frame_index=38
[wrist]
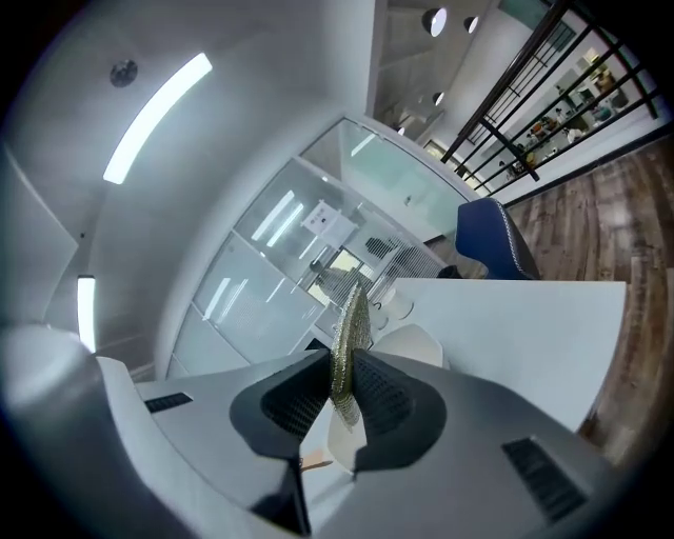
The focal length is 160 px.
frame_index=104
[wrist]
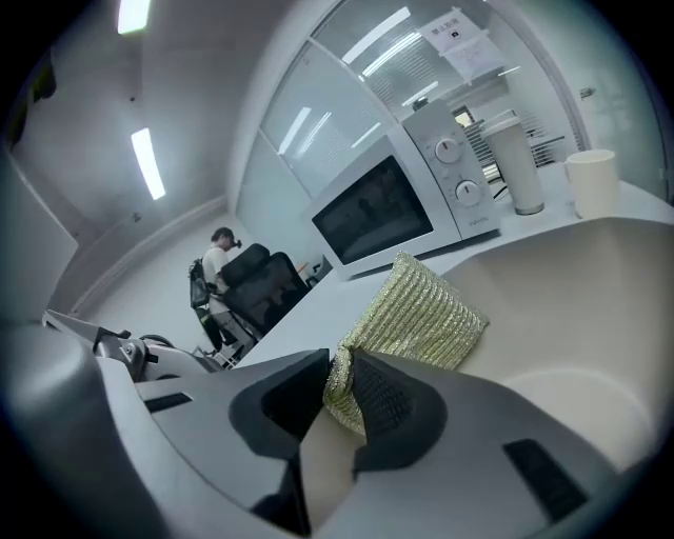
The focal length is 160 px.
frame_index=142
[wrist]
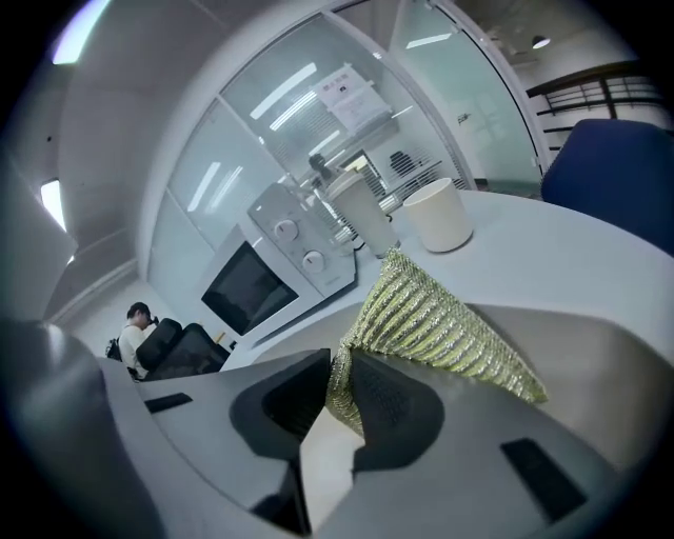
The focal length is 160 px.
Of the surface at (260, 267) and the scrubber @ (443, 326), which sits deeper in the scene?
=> Between the surface at (260, 267) and the scrubber @ (443, 326), the greater distance from the camera belongs to the surface at (260, 267).
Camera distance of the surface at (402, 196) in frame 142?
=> In camera coordinates, the surface at (402, 196) in frame 142 has a depth of 42.3 inches.
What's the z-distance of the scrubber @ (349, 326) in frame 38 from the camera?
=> Relative to the camera, the scrubber @ (349, 326) in frame 38 sits at a depth of 4.2 inches.
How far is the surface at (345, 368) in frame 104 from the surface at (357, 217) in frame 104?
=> A string stretched from the surface at (345, 368) in frame 104 to the surface at (357, 217) in frame 104 would measure 13.2 inches.
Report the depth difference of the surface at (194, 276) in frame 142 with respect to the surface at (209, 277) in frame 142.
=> The distance from the camera to the surface at (194, 276) in frame 142 exceeds that to the surface at (209, 277) in frame 142 by 50.0 inches.
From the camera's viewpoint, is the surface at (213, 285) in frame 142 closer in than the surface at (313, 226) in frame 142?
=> No.
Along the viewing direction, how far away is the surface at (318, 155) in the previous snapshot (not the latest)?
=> The surface at (318, 155) in the previous snapshot (not the latest) appears at a camera distance of 50.4 inches.
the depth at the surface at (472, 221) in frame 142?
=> The camera is separated from the surface at (472, 221) in frame 142 by 9.2 inches.
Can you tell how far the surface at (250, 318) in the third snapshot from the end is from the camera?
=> Measured from the camera, the surface at (250, 318) in the third snapshot from the end is 63.3 inches away.
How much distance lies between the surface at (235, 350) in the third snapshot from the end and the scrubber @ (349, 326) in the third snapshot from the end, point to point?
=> Measured point to point, the surface at (235, 350) in the third snapshot from the end and the scrubber @ (349, 326) in the third snapshot from the end are 84.9 inches apart.
